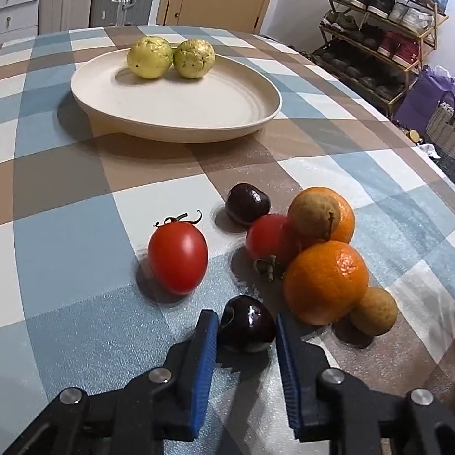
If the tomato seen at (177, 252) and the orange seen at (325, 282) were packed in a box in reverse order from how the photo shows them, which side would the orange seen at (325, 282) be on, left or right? Left.
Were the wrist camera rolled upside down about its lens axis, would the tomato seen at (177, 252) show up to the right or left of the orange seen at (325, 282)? Right.
